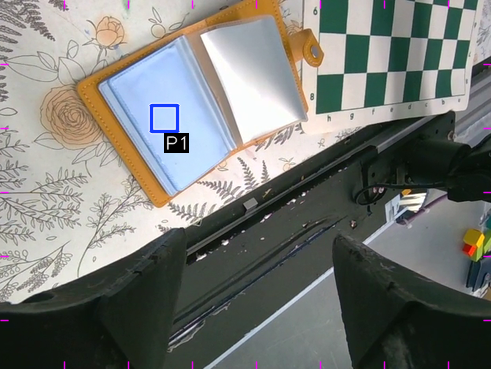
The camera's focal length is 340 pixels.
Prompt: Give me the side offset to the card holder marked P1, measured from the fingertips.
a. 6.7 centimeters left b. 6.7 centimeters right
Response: a.

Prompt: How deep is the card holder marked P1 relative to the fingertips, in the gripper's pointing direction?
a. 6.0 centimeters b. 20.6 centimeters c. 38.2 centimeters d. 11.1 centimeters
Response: d.

